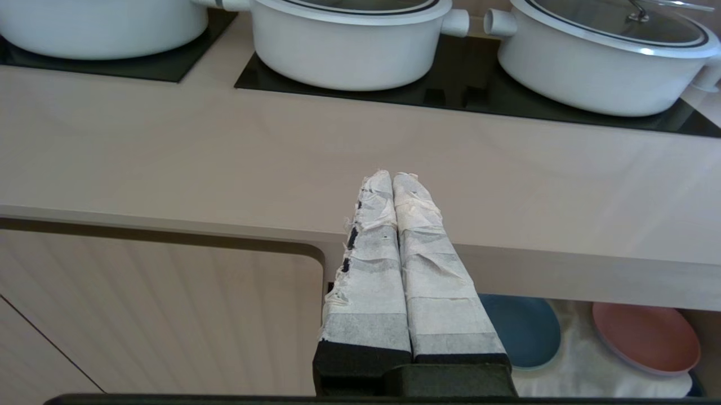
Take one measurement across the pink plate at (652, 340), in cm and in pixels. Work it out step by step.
Real size ≈ 19.5 cm
Edge pixels: (599, 336), (699, 344)
Size in the image = √((699 - 599)² + (344 - 336)²) = 100 px
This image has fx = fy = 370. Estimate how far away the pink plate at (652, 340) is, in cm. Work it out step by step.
Depth = focal length · real size / size in the image = 370 · 19.5 / 100 = 72.2 cm
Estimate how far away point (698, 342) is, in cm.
74.8
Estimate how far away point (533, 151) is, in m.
0.513
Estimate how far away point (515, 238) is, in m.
0.385
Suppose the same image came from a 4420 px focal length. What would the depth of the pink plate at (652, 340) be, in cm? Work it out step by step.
Depth = focal length · real size / size in the image = 4420 · 19.5 / 100 = 861.9 cm
